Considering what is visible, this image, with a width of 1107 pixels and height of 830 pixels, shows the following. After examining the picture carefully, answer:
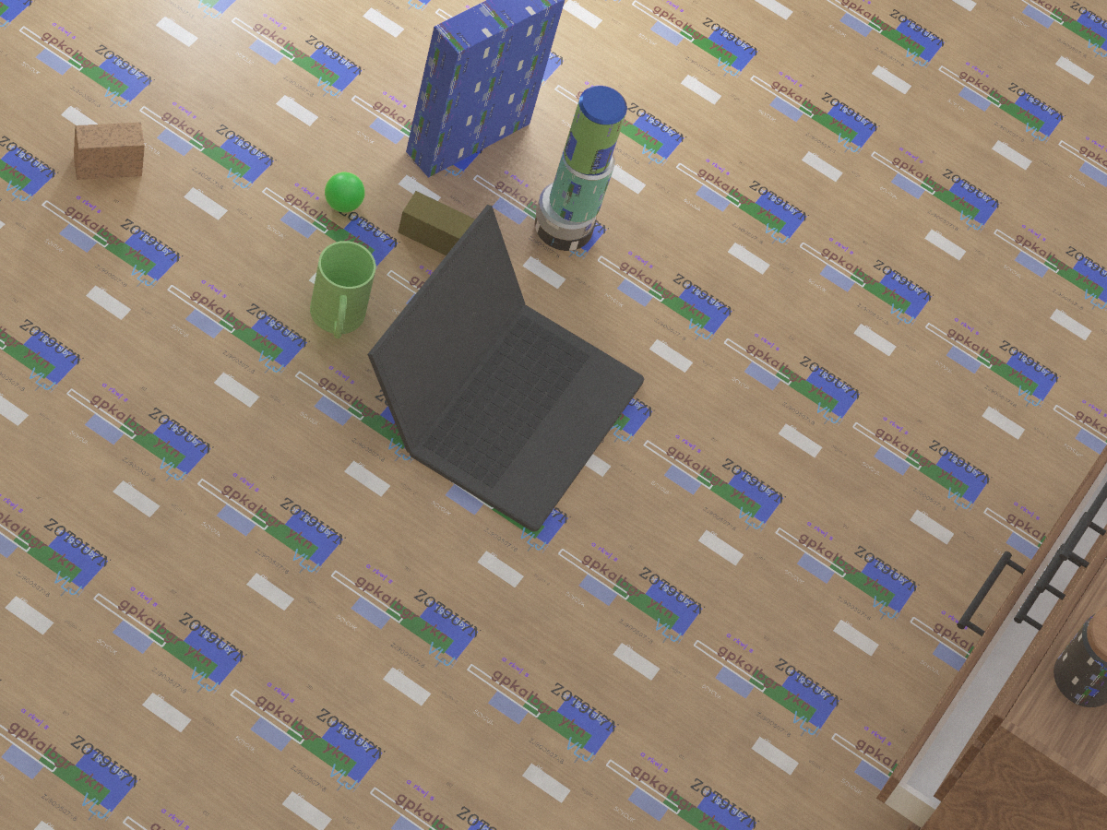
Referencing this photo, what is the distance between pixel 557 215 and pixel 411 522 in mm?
514

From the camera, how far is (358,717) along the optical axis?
340.1 centimetres

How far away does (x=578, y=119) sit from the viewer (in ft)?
11.830

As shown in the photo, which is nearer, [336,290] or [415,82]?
[336,290]

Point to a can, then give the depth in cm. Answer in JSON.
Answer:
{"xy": [578, 192], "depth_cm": 371.3}

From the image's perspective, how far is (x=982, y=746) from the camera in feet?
10.351

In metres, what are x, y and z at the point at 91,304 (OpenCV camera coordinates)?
(-0.627, -0.150, 3.646)

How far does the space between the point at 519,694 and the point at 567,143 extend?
30.02 inches

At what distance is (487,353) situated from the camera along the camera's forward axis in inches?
145.92

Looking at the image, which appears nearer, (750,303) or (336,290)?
(336,290)

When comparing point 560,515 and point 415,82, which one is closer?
point 560,515

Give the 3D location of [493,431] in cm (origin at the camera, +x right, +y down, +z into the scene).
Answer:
(-8.1, 2.2, 364.2)

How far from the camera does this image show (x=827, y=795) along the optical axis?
11.363ft

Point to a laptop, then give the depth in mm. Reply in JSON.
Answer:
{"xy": [496, 383], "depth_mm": 3683}

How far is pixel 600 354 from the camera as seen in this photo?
147.22 inches

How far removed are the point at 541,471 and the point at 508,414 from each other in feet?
0.319

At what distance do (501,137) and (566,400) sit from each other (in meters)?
0.455

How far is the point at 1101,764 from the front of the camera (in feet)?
10.035

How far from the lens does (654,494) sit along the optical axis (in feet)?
11.979
